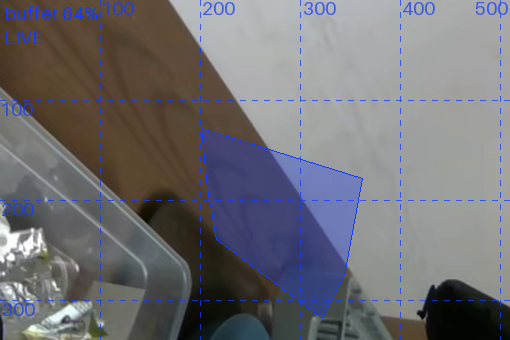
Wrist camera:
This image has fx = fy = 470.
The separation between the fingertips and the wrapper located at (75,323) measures 7.9 in.
